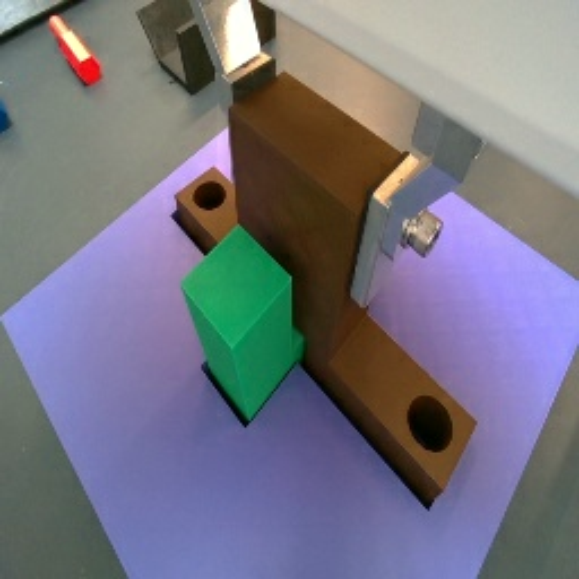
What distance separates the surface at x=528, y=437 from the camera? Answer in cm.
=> 15.7 centimeters
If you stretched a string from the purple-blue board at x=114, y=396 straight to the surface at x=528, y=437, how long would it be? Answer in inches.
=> 7.6 inches
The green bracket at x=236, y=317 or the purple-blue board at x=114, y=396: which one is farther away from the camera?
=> the purple-blue board
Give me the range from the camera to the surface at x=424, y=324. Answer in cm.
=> 18.2 centimeters
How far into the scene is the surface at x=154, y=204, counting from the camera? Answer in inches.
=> 8.8 inches
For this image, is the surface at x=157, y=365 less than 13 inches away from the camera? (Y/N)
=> Y
